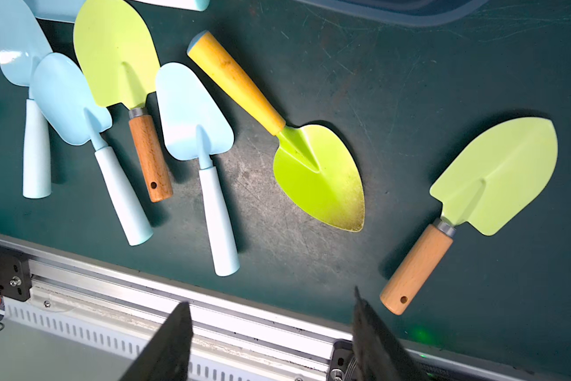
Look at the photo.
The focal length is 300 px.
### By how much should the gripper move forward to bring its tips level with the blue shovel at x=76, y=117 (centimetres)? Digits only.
23.3

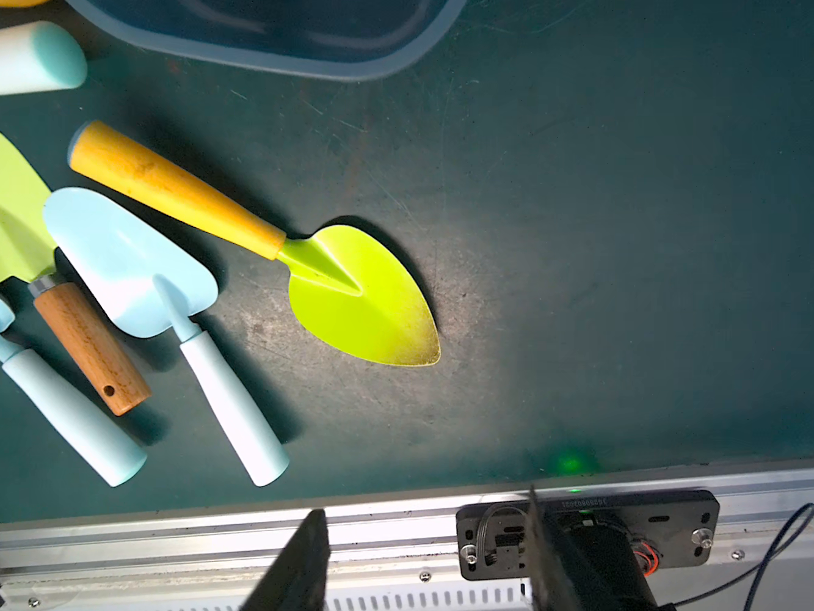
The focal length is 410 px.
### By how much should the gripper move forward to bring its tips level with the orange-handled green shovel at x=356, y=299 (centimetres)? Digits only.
16.8

